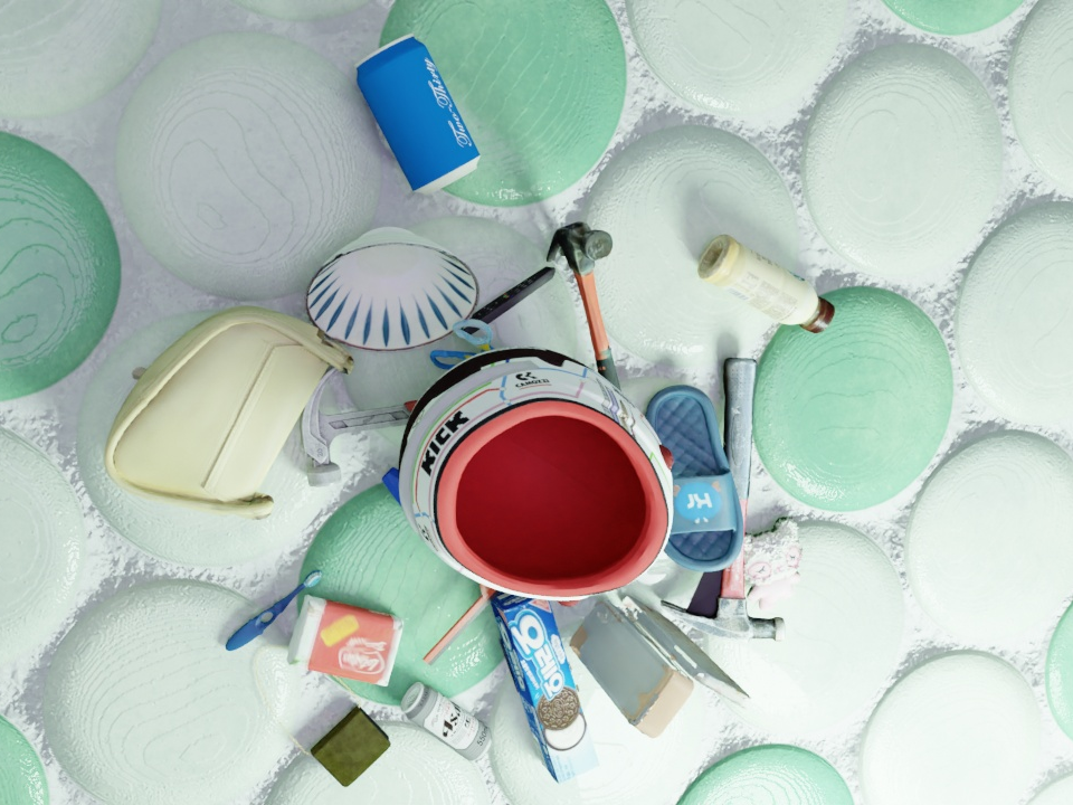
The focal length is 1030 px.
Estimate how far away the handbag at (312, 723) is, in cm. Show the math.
Edges: (252, 660), (371, 765)
Real size ≈ 17.8 cm
Size in the image = √((371 − 252)² + (765 − 660)²) = 159 px
Distance from the camera = focal length × real size ÷ size in the image = 1030 × 17.8 ÷ 159 = 115.3 cm
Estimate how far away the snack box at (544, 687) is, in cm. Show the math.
Edges: (516, 596), (574, 777)
Real size ≈ 21.8 cm
Size in the image = √((574 − 516)² + (777 − 596)²) = 190 px
Distance from the camera = focal length × real size ÷ size in the image = 1030 × 21.8 ÷ 190 = 118.2 cm
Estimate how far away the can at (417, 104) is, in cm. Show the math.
Edges: (381, 47), (450, 184)
Real size ≈ 15.6 cm
Size in the image = √((450 − 381)² + (184 − 47)²) = 153 px
Distance from the camera = focal length × real size ÷ size in the image = 1030 × 15.6 ÷ 153 = 105.0 cm
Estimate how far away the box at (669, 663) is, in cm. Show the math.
Edges: (570, 641), (747, 697)
Real size ≈ 20.2 cm
Size in the image = √((747 − 570)² + (697 − 641)²) = 186 px
Distance from the camera = focal length × real size ÷ size in the image = 1030 × 20.2 ÷ 186 = 111.9 cm
